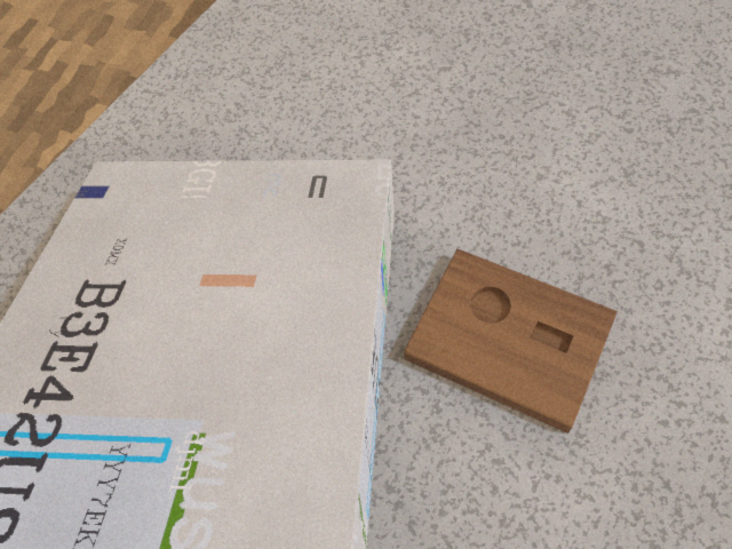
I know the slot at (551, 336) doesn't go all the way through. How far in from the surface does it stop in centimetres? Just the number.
0.4
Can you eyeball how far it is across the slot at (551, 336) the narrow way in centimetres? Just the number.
0.7
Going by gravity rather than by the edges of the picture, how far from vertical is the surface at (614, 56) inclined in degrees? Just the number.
90
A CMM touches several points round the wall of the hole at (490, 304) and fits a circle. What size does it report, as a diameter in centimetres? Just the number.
1.5
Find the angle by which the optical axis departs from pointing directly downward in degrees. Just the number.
28
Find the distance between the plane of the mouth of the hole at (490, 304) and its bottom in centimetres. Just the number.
0.4
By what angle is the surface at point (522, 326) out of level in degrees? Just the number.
0
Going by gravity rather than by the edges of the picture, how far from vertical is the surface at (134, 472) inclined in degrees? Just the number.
73
